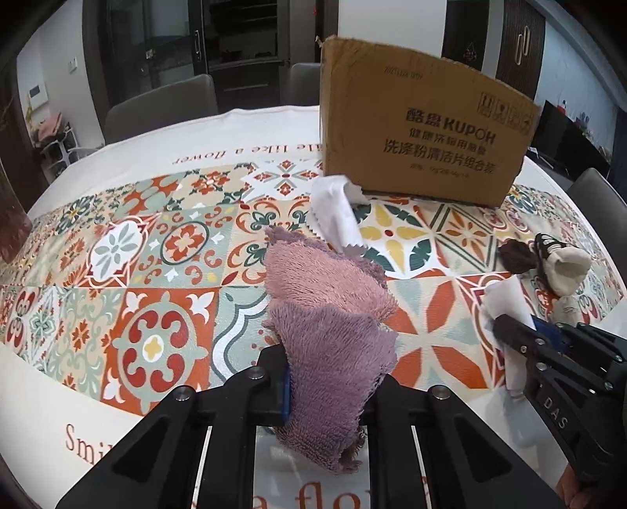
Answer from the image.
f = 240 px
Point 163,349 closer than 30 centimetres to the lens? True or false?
True.
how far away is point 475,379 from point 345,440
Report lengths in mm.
118 millimetres.
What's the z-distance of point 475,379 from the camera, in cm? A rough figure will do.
12 centimetres.
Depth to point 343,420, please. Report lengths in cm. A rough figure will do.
6 centimetres.
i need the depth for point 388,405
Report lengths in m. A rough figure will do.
0.06 metres.
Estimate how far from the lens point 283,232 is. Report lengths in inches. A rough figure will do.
7 inches.
